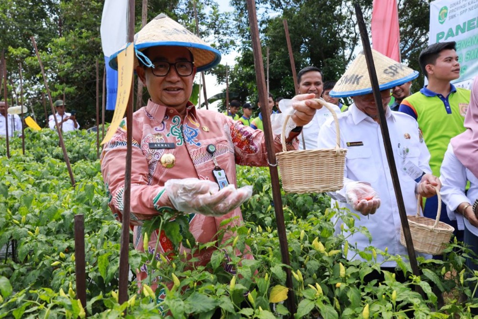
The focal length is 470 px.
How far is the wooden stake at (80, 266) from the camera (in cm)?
125.3
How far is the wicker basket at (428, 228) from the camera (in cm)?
225.4
